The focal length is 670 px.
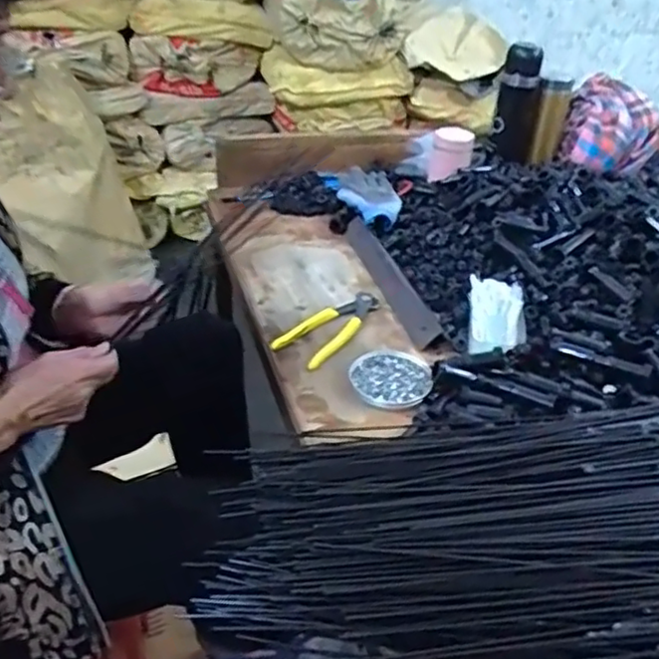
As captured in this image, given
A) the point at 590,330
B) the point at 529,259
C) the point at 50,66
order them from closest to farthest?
the point at 590,330, the point at 529,259, the point at 50,66

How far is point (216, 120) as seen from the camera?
7.402 feet

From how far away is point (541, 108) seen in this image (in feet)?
3.823

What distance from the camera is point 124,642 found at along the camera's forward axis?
115.1cm

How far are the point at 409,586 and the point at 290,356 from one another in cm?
33.8

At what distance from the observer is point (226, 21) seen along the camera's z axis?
214.1cm

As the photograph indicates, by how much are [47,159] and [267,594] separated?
5.634 feet

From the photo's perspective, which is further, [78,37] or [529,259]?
[78,37]

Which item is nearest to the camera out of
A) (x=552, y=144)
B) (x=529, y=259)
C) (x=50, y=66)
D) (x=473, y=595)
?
(x=473, y=595)

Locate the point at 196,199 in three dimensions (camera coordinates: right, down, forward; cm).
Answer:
(-44.9, -43.9, 226.6)

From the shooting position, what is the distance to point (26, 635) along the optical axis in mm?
687

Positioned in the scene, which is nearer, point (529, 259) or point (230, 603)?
point (230, 603)

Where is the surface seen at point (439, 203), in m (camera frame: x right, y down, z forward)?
(0.168, -0.193, 1.026)

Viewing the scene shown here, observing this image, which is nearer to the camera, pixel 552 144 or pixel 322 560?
pixel 322 560

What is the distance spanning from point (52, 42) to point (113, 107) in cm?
27.4

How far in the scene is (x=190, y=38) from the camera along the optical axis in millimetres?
2136

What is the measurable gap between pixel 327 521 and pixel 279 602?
2.72 inches

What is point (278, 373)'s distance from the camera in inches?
29.13

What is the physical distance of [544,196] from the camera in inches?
36.94

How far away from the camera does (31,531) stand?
68.7 cm

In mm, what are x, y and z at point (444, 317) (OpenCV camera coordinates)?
(143, -15, 833)

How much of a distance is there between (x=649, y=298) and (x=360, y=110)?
1472 mm

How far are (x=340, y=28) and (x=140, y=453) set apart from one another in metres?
1.436
